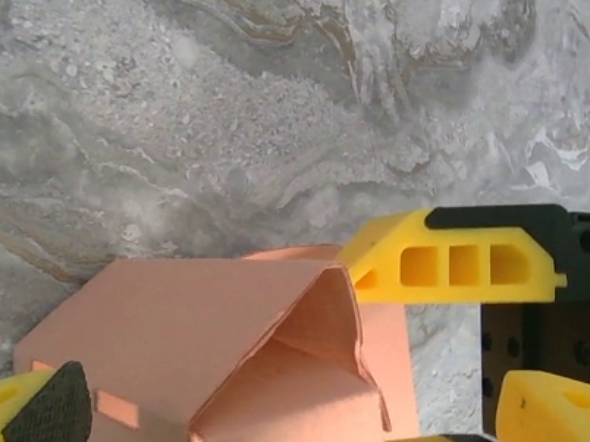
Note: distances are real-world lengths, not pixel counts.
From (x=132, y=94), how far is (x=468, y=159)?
22.8cm

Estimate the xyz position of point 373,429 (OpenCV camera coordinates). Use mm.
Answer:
(16, 42, 118)

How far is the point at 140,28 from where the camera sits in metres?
0.20

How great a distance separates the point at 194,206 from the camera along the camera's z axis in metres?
0.22

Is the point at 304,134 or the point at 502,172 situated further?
the point at 502,172

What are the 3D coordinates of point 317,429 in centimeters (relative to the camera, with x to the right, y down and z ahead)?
(0.4, 3.7, 10.6)

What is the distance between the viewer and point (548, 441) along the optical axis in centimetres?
7.8

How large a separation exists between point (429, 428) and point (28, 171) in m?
0.24

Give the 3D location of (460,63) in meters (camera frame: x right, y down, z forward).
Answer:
(0.104, -0.099, 0.361)

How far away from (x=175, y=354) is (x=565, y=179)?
42.3 centimetres

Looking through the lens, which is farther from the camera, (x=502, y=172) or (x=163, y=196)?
(x=502, y=172)

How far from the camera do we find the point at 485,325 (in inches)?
8.47

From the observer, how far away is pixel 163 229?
0.677 feet

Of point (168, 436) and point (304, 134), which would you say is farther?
point (304, 134)

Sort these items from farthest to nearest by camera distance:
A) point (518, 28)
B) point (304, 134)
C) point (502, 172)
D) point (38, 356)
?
point (518, 28), point (502, 172), point (304, 134), point (38, 356)

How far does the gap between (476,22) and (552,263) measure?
10.61 inches

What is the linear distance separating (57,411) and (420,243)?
0.10 m

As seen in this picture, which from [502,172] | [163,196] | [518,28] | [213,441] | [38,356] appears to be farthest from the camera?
[518,28]

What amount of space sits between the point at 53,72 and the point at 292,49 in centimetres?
11.3

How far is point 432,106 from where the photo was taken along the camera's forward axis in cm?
33.5

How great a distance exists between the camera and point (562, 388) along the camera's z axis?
8.3cm

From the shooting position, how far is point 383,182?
0.976 ft

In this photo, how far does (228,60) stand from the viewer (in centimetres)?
23.2
